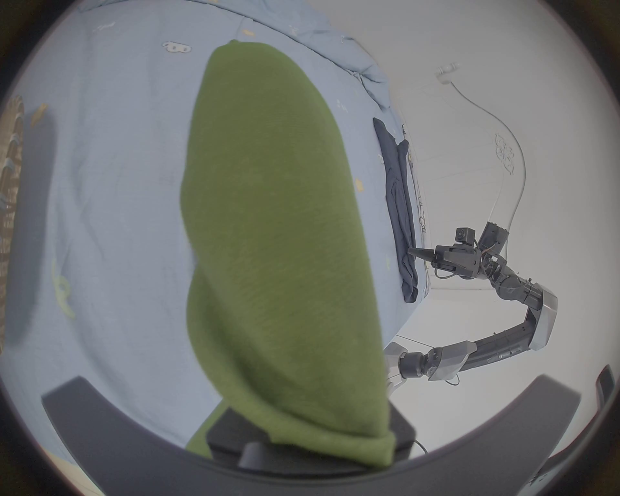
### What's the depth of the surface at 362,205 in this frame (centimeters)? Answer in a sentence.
The surface at 362,205 has a depth from the camera of 38.0 centimeters.

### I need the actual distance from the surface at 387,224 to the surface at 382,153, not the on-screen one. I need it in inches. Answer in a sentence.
Between the surface at 387,224 and the surface at 382,153, the distance is 10.7 inches.

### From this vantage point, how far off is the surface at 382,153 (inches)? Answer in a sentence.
The surface at 382,153 is at a depth of 20.4 inches.

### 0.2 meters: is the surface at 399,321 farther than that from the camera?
yes

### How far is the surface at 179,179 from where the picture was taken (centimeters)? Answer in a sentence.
The depth of the surface at 179,179 is 13.9 centimeters.

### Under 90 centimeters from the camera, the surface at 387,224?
yes

